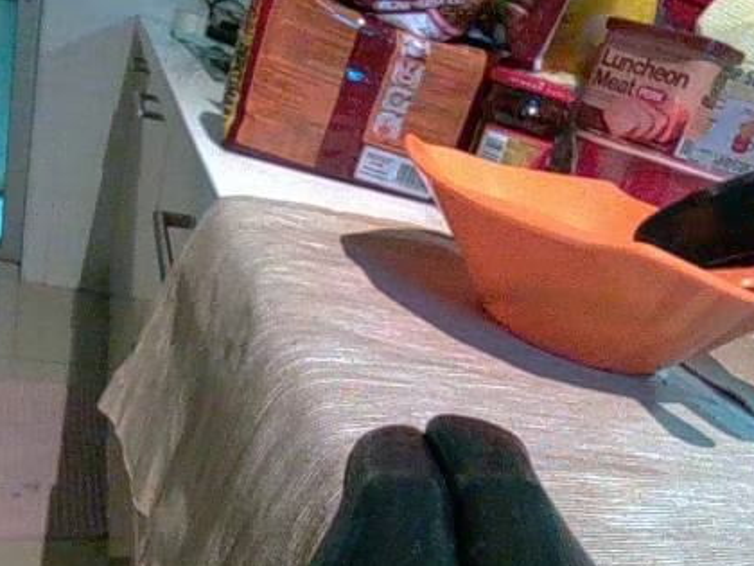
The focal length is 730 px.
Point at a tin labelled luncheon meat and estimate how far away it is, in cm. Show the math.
Location: (657, 81)
Opposite edges: (594, 67), (714, 105)
Apparent span = √((714 − 594)² + (105 − 67)²) = 126 px
True span ≈ 8.9 cm
Depth = focal length × true span ÷ apparent span = 730 × 8.9 ÷ 126 = 51.6 cm
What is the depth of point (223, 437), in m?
0.25
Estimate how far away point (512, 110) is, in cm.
49.7
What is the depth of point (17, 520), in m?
1.08
